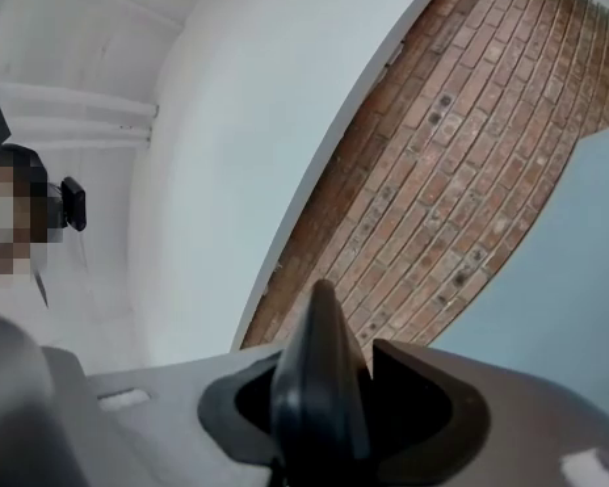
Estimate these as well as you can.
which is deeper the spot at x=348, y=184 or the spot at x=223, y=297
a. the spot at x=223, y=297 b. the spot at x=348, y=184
a
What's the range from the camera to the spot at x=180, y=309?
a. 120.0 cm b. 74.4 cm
a
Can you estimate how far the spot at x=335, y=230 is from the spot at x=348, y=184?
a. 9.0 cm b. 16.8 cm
b
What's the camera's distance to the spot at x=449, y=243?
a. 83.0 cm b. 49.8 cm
b
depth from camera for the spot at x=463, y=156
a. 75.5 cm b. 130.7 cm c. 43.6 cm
c
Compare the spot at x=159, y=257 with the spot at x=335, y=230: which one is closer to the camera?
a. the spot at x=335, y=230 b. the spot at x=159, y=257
a
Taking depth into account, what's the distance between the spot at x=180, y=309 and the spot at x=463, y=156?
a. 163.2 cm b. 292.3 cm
a
